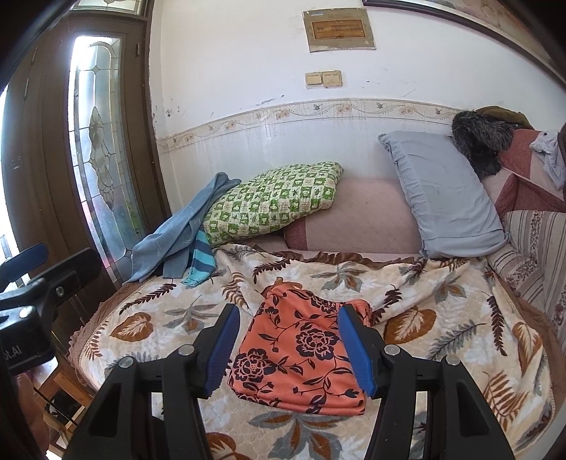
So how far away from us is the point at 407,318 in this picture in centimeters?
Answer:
44.9
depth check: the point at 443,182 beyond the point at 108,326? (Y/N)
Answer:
Y
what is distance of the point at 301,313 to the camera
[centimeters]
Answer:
45.1
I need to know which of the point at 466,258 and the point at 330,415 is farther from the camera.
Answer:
point at 466,258
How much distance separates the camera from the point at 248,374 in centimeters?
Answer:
32.0
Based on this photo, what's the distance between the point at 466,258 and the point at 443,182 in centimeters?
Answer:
27.8
